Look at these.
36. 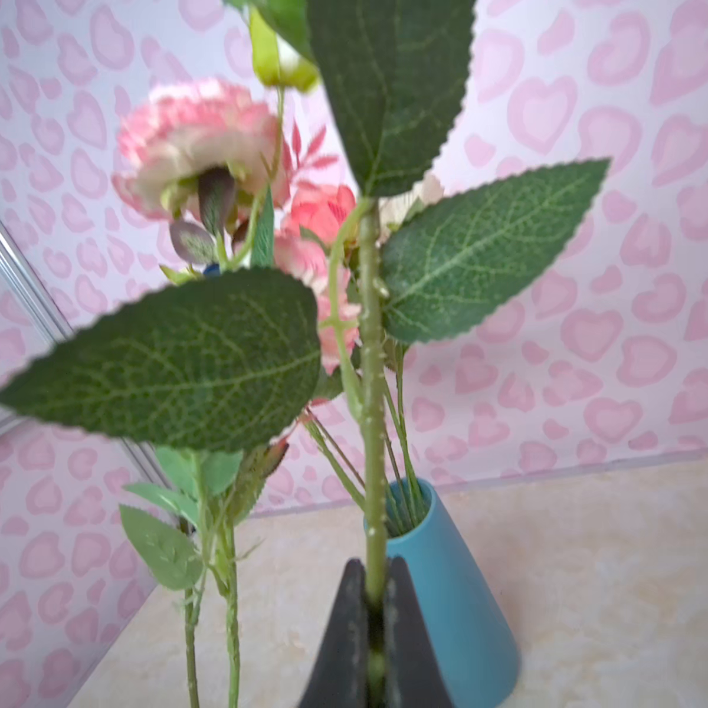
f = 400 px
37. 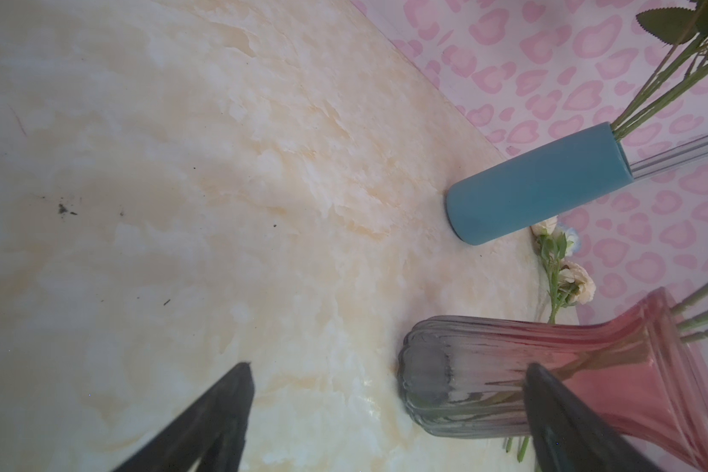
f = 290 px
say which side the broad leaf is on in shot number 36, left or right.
left
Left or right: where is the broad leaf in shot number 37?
right
